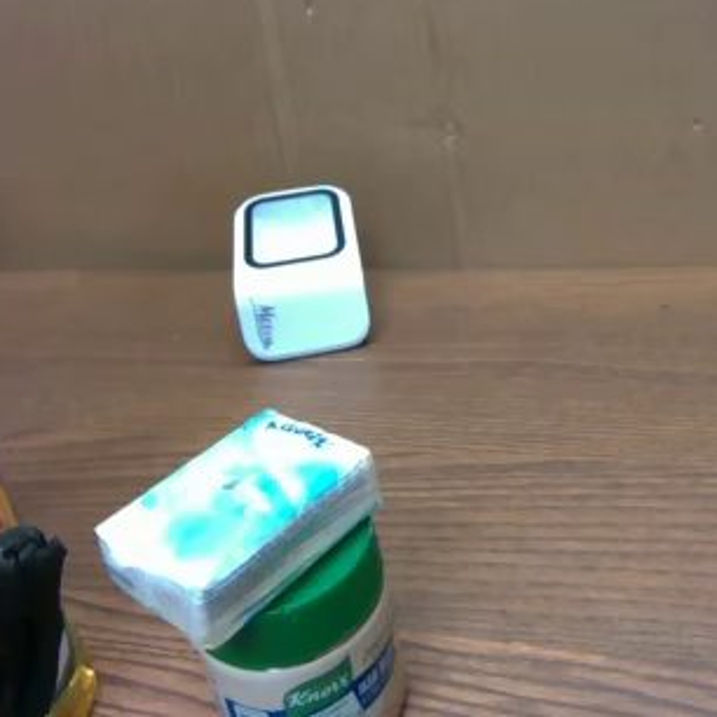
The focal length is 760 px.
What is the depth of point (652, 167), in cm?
58.5
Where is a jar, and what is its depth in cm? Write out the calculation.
Location: (305, 661)
Edges: (212, 647), (392, 616)
Size in pixels = √((392 - 212)² + (647 - 616)²) = 183 px
Physical size ≈ 6.0 cm
Depth = focal length × physical size / size in pixels = 760 × 6.0 / 183 = 24.9 cm
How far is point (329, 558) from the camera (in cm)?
24.1
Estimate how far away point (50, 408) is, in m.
0.511
